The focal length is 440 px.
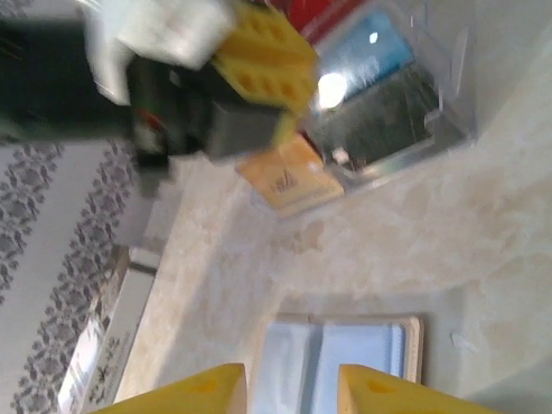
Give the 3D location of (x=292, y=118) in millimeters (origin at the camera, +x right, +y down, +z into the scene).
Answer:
(8, -42, 211)

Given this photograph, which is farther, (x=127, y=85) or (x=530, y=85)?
(x=530, y=85)

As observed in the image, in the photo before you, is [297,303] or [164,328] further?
[164,328]

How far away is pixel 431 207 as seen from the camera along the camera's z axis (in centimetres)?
25.3

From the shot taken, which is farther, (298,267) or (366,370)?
(298,267)

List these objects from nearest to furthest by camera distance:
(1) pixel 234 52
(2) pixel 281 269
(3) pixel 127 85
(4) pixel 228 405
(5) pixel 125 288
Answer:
1. (4) pixel 228 405
2. (3) pixel 127 85
3. (1) pixel 234 52
4. (2) pixel 281 269
5. (5) pixel 125 288

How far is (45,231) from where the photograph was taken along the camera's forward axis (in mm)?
768

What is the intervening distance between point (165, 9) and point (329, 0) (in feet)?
0.496

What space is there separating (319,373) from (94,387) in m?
0.450

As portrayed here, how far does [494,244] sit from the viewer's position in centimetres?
21.0

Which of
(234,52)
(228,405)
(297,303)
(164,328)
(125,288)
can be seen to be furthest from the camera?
(125,288)

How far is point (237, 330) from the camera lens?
392 millimetres

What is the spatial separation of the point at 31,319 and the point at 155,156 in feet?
2.237

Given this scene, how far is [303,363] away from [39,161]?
0.675 metres

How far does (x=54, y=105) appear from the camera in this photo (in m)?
0.187

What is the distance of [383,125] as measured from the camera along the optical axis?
0.263 meters

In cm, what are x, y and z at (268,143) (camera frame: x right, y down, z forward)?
(-0.4, -3.2, 22.7)

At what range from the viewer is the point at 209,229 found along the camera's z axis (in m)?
0.535

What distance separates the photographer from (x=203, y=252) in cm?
52.7

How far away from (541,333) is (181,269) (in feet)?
1.488

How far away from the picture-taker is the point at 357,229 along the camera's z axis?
0.301 m

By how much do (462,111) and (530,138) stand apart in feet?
0.143

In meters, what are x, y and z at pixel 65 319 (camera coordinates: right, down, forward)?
(-0.364, 0.195, 0.764)
